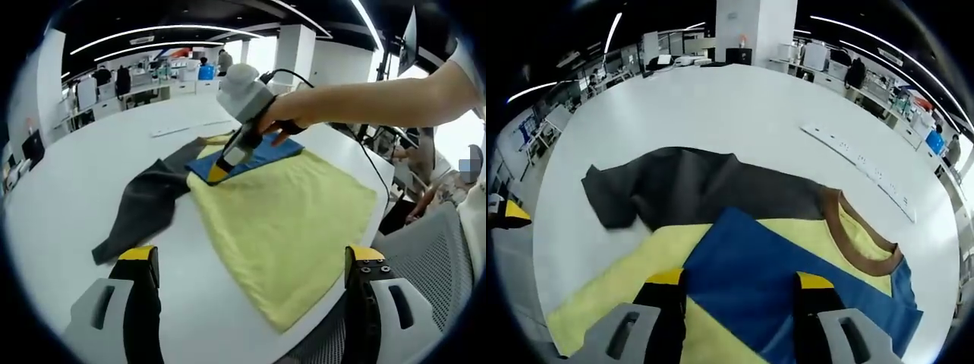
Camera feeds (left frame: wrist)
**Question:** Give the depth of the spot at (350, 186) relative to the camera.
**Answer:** 12.8 inches.

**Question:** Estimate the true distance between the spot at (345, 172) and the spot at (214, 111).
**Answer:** 22.2 inches.

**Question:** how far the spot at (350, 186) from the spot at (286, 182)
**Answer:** 6.5 inches.

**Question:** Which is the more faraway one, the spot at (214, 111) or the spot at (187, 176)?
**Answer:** The spot at (214, 111).

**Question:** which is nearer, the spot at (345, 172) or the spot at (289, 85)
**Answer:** The spot at (345, 172).

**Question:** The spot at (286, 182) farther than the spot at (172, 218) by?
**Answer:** 3.7 inches.

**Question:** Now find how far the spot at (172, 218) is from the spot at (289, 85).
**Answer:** 158.4 inches.

